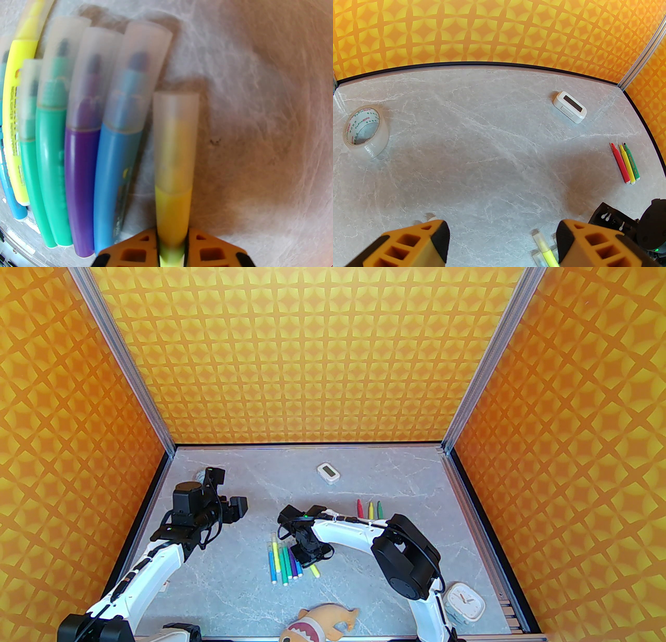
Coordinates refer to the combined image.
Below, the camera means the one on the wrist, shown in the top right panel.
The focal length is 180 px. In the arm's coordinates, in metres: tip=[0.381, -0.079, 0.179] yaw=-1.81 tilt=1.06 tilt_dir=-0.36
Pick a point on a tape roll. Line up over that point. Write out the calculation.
Tape roll: pixel (365, 131)
Spot straight below the gripper: (467, 233)
Gap right in the picture ≈ -0.219 m
Gap up in the picture ≈ 0.155 m
Picture right, in the arm's axes = (cos(yaw), sin(yaw)) = (cos(-1.81), sin(-1.81)) = (-0.237, -0.972)
Picture up, in the arm's axes = (-sin(yaw), cos(yaw)) = (0.972, -0.237)
Move = gap right × picture right + gap up × picture up = -0.219 × (-0.237, -0.972) + 0.155 × (0.972, -0.237) = (0.203, 0.176) m
Goal = tip + move = (0.381, -0.079) + (0.203, 0.176) = (0.584, 0.097) m
Length of the move = √(0.203² + 0.176²) = 0.269 m
Lined up before the move (within 0.02 m)? 0.269 ≥ 0.02, so no
